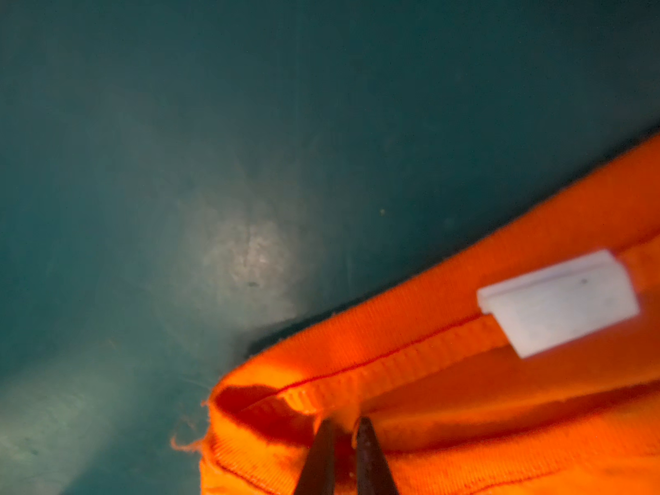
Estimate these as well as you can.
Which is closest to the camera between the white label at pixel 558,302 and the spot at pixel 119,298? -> white label at pixel 558,302
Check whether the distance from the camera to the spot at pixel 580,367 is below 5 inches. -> yes
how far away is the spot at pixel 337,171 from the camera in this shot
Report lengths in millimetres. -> 66
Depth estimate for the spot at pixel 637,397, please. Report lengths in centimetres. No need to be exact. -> 7
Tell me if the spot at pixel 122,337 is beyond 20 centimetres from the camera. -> no
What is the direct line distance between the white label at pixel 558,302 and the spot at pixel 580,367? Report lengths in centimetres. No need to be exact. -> 2
